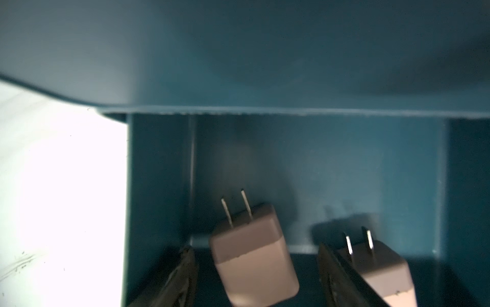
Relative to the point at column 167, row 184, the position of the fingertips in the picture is lower.
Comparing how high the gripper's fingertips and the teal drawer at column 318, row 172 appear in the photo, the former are lower.
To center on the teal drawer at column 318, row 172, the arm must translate right.
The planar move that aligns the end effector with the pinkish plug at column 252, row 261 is 0 mm right and 4 mm down.
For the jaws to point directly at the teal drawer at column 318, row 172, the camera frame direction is up.
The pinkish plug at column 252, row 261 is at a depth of 94 mm.
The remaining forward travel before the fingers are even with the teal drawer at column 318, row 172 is 42 mm.
